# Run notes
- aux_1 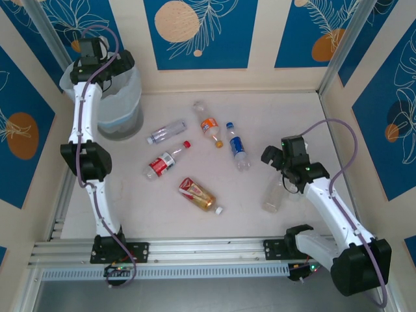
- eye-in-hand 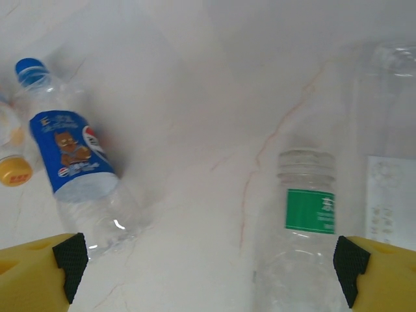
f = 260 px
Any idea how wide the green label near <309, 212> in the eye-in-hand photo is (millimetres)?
31 millimeters

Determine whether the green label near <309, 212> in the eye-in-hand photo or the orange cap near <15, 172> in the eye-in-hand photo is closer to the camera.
the green label

